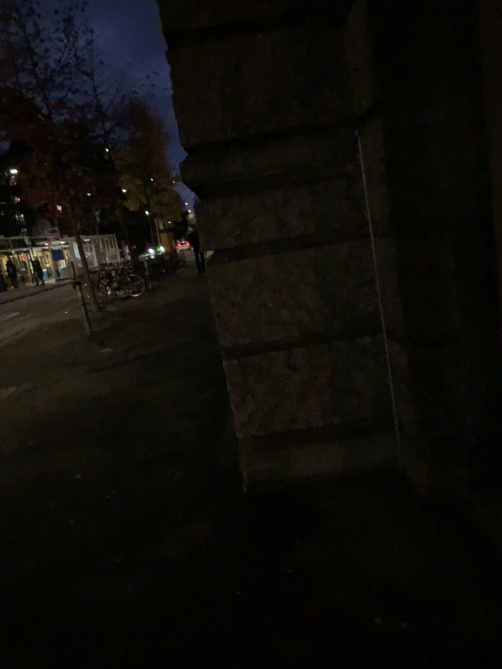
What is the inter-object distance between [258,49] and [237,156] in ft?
1.64

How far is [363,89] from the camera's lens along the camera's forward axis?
2.65 m

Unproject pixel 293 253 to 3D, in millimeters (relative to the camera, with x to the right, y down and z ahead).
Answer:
(216, -370, 2803)

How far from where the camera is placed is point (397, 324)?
2.58 m

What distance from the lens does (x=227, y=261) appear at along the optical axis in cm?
280

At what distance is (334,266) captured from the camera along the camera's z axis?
283 centimetres

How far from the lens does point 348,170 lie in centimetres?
273

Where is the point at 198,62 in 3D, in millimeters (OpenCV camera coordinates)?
(-242, -1253, 2646)

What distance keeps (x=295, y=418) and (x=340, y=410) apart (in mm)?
240

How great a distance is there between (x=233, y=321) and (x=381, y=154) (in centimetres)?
108

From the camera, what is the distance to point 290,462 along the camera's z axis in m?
3.03

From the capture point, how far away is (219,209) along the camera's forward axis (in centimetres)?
276

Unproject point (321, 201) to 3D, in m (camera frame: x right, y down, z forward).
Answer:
(0.35, -0.62, 2.76)

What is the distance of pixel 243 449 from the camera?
3.03 metres

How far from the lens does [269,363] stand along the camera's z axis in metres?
2.93
